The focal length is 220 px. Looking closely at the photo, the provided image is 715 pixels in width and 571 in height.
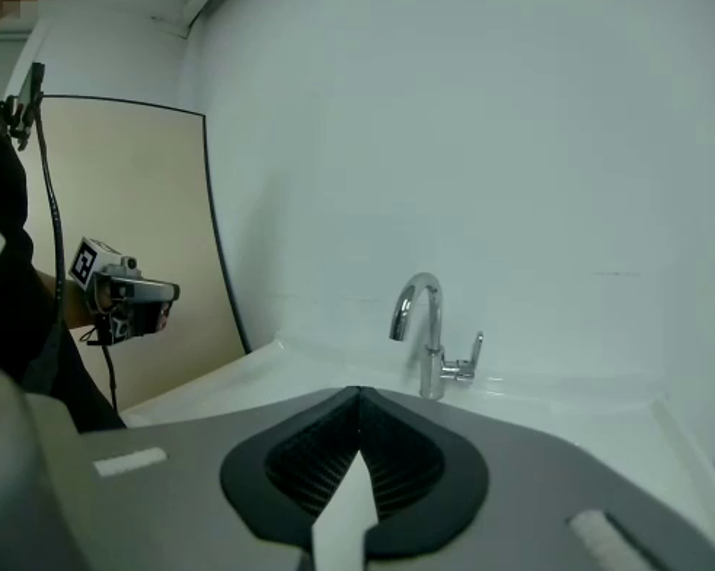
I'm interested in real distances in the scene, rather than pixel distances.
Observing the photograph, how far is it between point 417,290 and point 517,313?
24.3cm

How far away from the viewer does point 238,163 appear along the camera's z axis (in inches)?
28.10

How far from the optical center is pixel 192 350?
692 mm

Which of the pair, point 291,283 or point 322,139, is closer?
point 322,139

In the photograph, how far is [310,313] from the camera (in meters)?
0.649

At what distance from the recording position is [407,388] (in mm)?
462

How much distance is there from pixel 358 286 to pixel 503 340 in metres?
0.347

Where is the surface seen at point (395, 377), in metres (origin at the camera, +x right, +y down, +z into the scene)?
(0.089, 0.221, 0.499)

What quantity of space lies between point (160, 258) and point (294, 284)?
0.523m

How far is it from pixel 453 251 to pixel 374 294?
0.208 m

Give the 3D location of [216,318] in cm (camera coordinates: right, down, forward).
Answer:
(-56.1, 13.2, 79.2)

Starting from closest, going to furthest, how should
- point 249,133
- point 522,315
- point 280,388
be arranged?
point 522,315
point 280,388
point 249,133

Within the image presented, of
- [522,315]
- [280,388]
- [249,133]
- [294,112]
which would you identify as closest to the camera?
[522,315]

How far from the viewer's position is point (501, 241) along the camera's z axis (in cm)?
36.5

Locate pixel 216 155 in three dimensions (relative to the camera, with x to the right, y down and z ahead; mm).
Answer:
(-616, -562, 780)

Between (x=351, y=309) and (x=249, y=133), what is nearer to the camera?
(x=351, y=309)

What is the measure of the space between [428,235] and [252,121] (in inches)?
29.38

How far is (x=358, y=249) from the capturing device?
526mm

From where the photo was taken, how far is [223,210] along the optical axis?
80.2 centimetres

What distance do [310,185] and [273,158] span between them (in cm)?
20.1

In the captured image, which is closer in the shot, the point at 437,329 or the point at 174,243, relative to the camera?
the point at 437,329

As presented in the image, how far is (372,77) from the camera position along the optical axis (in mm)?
416

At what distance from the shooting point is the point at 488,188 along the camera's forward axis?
0.358m
